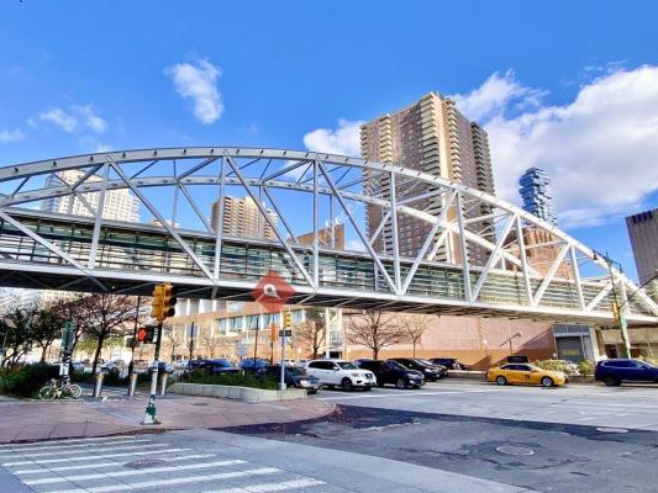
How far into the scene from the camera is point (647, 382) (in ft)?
97.8

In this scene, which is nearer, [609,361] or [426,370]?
[609,361]

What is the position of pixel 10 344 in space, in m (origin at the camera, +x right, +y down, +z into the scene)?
(-32.47, 10.01, 46.21)

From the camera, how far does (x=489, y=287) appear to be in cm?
4961

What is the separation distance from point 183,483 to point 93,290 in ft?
95.4

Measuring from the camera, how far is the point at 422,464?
8.53m

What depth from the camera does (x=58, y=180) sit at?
2958 centimetres

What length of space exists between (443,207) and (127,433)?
34727mm

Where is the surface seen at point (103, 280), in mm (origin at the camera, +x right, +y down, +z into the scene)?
(-14172, 2132, 28584)

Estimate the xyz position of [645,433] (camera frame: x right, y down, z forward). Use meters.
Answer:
(7.74, 4.58, 11.51)

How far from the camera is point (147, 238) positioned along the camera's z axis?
103 ft

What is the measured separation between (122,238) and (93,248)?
16.1ft

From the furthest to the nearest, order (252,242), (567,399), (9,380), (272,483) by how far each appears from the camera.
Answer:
1. (252,242)
2. (9,380)
3. (567,399)
4. (272,483)

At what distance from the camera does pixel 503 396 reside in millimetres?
23197

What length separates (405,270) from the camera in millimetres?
46744

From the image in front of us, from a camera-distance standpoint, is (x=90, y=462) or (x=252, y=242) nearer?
(x=90, y=462)

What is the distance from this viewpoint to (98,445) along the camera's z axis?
10.6 metres

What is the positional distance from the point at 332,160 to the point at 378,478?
3252cm

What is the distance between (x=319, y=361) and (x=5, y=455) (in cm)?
2248

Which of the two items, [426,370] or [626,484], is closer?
[626,484]

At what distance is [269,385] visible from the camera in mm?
22370

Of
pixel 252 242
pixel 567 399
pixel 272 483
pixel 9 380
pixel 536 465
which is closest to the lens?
pixel 272 483

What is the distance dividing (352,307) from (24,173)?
27608 mm
